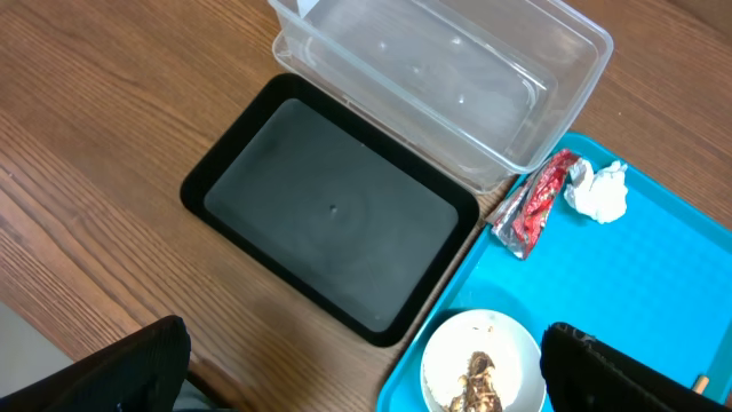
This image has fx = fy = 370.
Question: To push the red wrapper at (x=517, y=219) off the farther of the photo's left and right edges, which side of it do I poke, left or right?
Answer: right

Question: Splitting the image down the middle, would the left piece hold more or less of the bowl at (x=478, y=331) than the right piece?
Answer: less

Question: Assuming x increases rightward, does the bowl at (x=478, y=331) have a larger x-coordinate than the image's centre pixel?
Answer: yes

